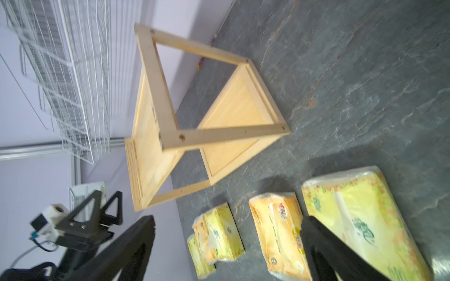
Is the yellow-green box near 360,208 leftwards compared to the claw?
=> No.
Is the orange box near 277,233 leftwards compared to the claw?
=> No.
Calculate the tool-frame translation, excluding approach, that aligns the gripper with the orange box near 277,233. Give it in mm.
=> Right 89 mm, down 186 mm.
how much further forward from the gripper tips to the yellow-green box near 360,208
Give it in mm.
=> About 72 mm.
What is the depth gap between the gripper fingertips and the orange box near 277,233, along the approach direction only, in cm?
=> About 12 cm.
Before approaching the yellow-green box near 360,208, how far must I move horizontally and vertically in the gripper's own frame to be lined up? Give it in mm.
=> Right 155 mm, down 67 mm.
